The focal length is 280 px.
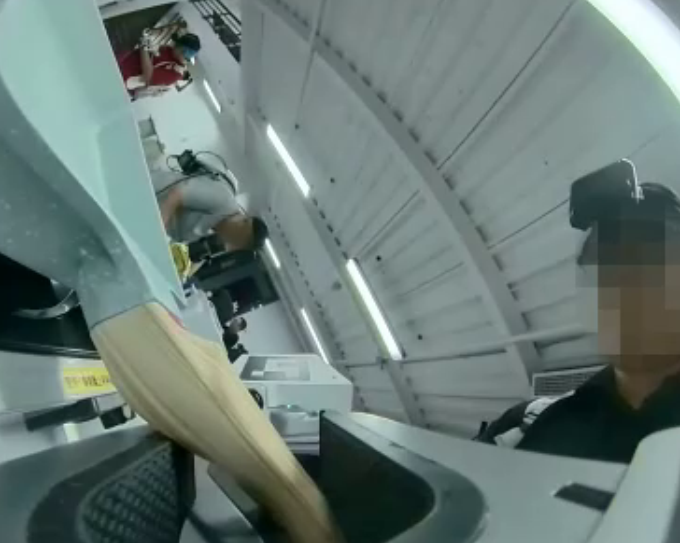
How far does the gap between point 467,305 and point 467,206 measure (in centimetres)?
89.7

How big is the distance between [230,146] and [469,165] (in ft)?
12.856

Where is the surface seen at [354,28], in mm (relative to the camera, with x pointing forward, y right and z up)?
(2224, 266, 2257)

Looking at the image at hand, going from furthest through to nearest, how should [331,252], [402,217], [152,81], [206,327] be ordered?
[331,252] > [402,217] > [152,81] > [206,327]

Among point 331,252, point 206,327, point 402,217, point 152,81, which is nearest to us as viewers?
point 206,327

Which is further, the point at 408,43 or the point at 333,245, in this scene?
the point at 333,245

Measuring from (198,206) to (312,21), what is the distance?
2.664 m

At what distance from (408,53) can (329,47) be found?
106.7 cm

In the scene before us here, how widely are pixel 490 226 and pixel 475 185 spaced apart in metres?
0.324

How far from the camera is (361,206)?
3.367 metres

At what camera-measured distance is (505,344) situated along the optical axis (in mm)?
2127

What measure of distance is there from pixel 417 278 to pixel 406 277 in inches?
6.24

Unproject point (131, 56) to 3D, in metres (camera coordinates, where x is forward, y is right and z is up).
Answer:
(1.634, -1.668, 1.931)

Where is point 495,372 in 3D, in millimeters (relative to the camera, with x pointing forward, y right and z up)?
(2544, 1481, -913)

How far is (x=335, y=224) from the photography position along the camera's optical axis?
401.4 centimetres

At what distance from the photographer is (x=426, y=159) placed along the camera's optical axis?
233.6 centimetres

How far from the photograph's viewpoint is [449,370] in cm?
311.3

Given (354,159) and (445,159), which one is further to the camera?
(354,159)

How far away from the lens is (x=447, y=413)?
131.98 inches

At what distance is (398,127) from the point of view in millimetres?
2379

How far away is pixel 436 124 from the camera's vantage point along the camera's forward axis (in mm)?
2146

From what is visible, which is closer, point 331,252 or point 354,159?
point 354,159

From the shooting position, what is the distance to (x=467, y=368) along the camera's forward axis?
9.376 ft
